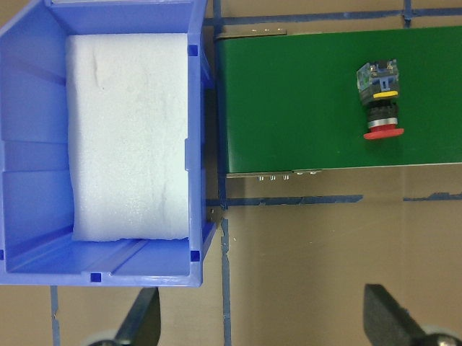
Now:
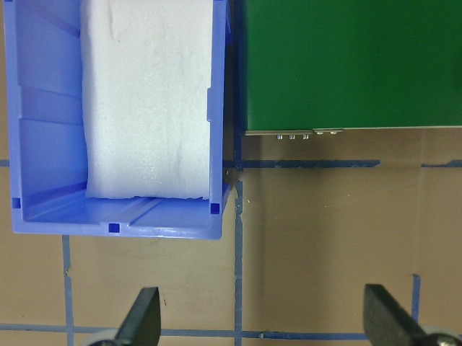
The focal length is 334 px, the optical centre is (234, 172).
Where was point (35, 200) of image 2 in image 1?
[20, 249]
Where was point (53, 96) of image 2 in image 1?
[38, 146]
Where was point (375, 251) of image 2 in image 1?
[363, 286]
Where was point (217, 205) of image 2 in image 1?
[197, 252]
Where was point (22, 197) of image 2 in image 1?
[5, 248]
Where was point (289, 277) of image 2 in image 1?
[278, 315]
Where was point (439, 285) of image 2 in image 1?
[429, 319]
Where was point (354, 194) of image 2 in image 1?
[339, 230]
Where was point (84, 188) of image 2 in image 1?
[71, 231]
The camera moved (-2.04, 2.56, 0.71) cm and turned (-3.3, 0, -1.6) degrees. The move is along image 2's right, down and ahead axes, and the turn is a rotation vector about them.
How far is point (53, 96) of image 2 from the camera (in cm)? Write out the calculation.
Same point in image 1: (38, 146)
Lens distortion: small
With the camera's turn undone = (38, 146) rotated by (3.3, 0, 1.6) degrees = (38, 121)
Parallax in y = 121 - 96 = 25 px
Pixels from centre = 121 - 172 = -51 px
Depth = (focal length * move down - pixels from centre * move ahead) / parallax = (334 * 2.56 - (-51) * 0.71) / 25 = (855.04 - (-36.21)) / 25 = 891.25 / 25 = 35.6 cm
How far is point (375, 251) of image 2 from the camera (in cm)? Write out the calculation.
Same point in image 1: (363, 286)
Lens distortion: small
With the camera's turn undone = (363, 286) rotated by (3.3, 0, 1.6) degrees = (358, 268)
Parallax in x = 358 - 375 = -17 px
Pixels from centre = 358 - 234 = 124 px
Depth = (focal length * move right - pixels from centre * move ahead) / parallax = (334 * (-2.04) - 124 * 0.71) / (-17) = (-681.36 - 88.04) / (-17) = -769.4 / (-17) = 45.3 cm
